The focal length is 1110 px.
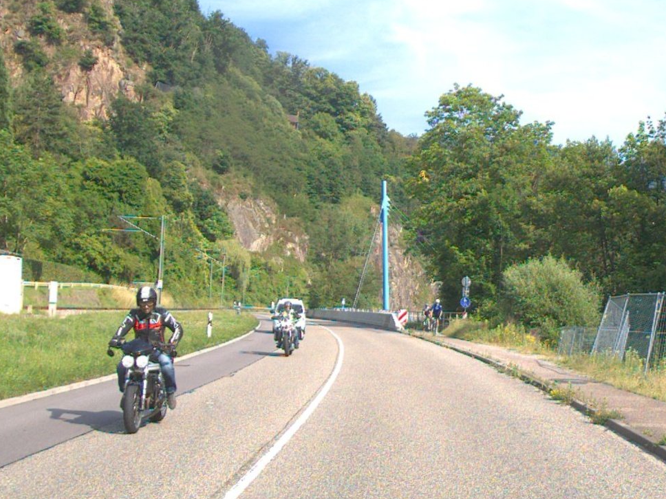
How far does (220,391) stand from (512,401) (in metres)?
5.32

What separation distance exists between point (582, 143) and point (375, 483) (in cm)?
6147

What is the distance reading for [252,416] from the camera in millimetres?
15646

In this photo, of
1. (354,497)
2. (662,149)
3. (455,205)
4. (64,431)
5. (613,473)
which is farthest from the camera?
(455,205)

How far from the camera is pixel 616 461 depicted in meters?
11.1

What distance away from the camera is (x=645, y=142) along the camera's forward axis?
63176 millimetres

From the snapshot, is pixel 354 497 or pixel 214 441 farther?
pixel 214 441

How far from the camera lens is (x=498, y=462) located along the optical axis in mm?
10970

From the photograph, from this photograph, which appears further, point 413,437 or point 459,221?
point 459,221

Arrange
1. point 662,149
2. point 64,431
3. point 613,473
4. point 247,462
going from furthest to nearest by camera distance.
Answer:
point 662,149, point 64,431, point 247,462, point 613,473

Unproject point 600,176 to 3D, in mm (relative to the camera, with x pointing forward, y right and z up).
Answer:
(68025, 16587, 4348)

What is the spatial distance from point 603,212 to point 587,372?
125 feet

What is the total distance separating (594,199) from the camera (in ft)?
225

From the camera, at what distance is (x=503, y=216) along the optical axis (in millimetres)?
69532

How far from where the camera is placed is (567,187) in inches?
2671

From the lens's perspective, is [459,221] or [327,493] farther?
[459,221]

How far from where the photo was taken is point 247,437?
13.2 meters

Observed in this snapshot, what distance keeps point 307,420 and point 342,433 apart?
1.51 m

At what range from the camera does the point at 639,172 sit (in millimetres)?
65073

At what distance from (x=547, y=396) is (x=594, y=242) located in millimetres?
46849

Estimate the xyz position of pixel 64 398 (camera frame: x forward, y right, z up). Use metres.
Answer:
(18.33, -4.30, -2.30)

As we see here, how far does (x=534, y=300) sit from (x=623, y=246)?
1644 centimetres

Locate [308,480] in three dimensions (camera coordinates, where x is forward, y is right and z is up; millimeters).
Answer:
(9957, -219, -1979)
